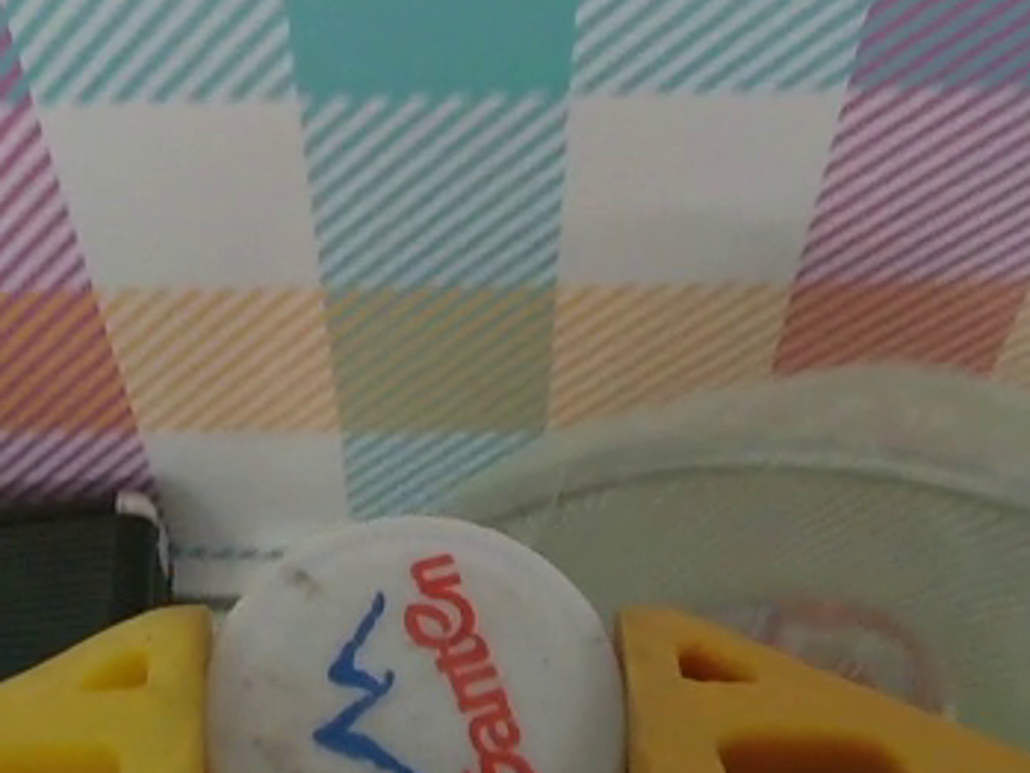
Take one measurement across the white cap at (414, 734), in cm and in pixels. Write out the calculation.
Real size ≈ 2.6 cm
Endpoints: (208, 734), (621, 734)
Size in pixels = 621 - 208 = 413 px
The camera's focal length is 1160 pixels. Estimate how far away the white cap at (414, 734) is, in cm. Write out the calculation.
Distance from the camera = focal length · real size / size in pixels = 1160 · 2.6 / 413 = 7.3 cm
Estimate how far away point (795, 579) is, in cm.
25.5
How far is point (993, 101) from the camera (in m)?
0.369
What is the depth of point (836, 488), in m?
0.237
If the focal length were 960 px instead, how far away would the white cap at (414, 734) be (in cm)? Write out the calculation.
Distance from the camera = focal length · real size / size in pixels = 960 · 2.6 / 413 = 6.0 cm
